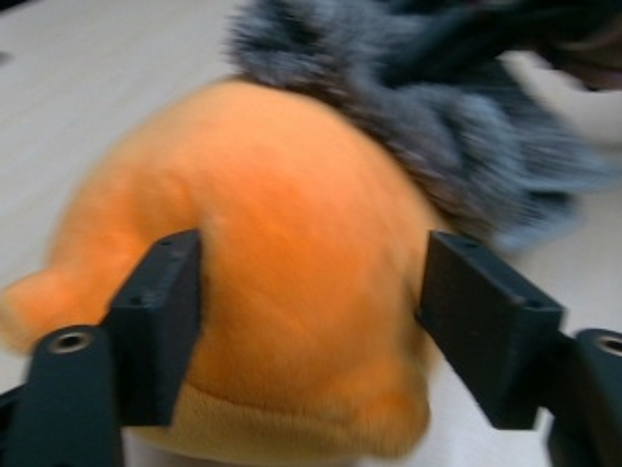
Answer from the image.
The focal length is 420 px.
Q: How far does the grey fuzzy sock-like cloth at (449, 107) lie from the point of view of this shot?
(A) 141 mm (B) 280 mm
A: A
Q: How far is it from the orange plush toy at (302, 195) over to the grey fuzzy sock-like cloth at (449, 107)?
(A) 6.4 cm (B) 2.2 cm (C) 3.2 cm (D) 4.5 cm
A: A
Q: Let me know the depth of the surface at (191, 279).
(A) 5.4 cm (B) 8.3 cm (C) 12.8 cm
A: B
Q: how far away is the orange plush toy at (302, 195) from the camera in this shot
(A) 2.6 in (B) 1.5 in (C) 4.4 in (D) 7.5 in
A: C
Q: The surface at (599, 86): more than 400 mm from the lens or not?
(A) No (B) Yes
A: A
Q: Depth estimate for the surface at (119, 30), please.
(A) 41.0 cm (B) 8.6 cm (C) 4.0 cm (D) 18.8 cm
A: A
